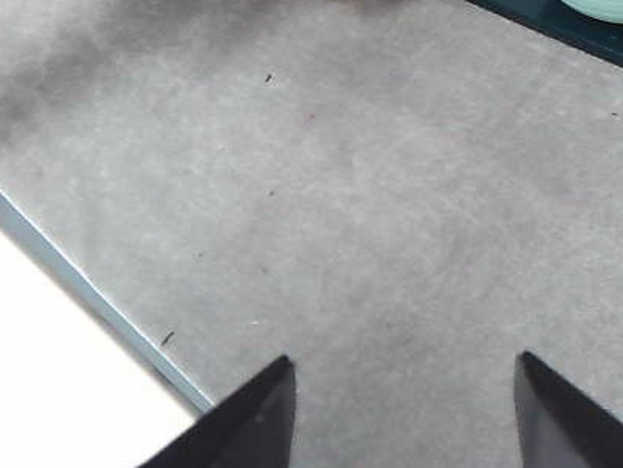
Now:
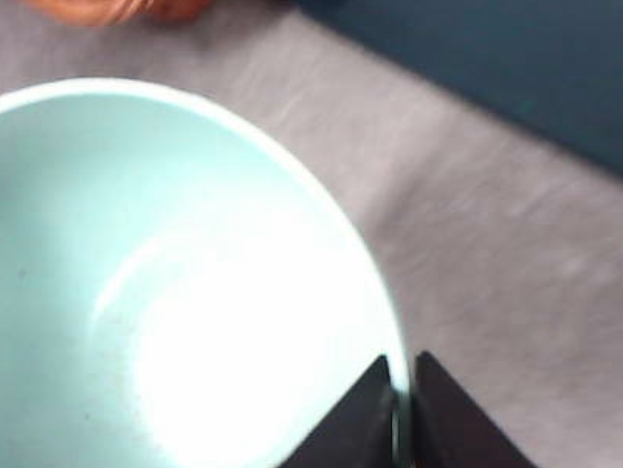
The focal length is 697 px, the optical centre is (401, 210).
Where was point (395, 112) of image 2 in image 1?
[508, 50]
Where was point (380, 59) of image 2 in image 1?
[498, 15]
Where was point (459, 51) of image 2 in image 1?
[560, 6]
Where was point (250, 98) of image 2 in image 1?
[396, 43]
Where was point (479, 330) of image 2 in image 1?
[568, 199]
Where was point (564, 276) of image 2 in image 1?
out of view
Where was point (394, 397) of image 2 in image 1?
on the gripper
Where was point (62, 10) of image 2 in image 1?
out of view
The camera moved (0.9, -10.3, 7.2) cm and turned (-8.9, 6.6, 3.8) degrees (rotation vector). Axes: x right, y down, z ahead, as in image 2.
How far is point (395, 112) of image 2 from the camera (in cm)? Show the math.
Match in image 1: (508, 50)
Lens distortion: small
With the camera's turn undone = (508, 50) rotated by (8.9, -6.6, -3.8) degrees = (415, -71)
Parallax in y = -71 - 112 = -183 px
Pixels from centre = -71 - 210 = -281 px
Depth = (focal length × move down - pixels from centre × move ahead) / parallax = (697 × (-10.3) - (-281) × 7.2) / (-183) = (-7179.1 - (-2023.2)) / (-183) = -5155.9 / (-183) = 28.2 cm
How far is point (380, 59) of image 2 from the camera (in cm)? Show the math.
Match in image 1: (498, 15)
Lens distortion: small
With the camera's turn undone = (498, 15) rotated by (8.9, -6.6, -3.8) degrees = (403, -110)
Parallax in y = -110 - 59 = -169 px
Pixels from centre = -110 - 210 = -320 px
Depth = (focal length × move down - pixels from centre × move ahead) / parallax = (697 × (-10.3) - (-320) × 7.2) / (-169) = (-7179.1 - (-2304)) / (-169) = -4875.1 / (-169) = 28.8 cm
